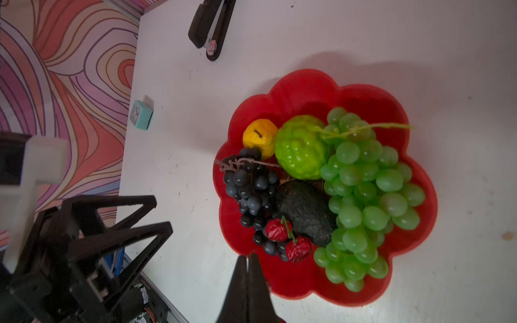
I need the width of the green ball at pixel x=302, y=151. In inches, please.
That'd be about 2 in.
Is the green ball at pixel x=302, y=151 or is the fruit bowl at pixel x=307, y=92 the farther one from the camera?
The fruit bowl lies farther out.
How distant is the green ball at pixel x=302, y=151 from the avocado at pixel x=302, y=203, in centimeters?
Close to 6 cm.
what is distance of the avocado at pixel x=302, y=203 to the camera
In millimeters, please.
The camera is 205 mm from the avocado at pixel x=302, y=203.
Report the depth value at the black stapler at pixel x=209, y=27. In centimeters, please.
I'd estimate 34 cm.
